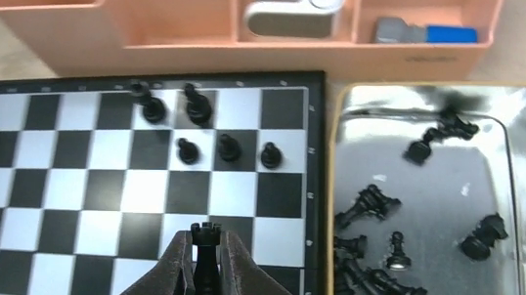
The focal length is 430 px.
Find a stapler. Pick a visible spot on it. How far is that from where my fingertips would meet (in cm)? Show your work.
Where the fingertips would meet: pixel (206, 239), depth ≈ 15.0 cm
Stapler: pixel (293, 9), depth ≈ 27.7 cm
Forward = object depth - fingertip depth = 27.7 - 15.0 = 12.7 cm
Right of the fingertips ≈ 5.6 cm
Down from the fingertips ≈ -13.8 cm
Distance = sqrt(forward^2 + right^2 + down^2) = sqrt(12.7^2 + 5.6^2 + (-13.8)^2) = 19.6 cm
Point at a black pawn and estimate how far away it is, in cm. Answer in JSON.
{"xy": [271, 154], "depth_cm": 28.1}
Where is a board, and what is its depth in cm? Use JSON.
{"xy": [83, 193], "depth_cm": 31.2}
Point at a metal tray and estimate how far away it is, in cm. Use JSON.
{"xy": [487, 175], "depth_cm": 27.6}
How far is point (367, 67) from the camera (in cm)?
29.7
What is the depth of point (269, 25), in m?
0.292
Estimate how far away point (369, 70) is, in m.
0.301
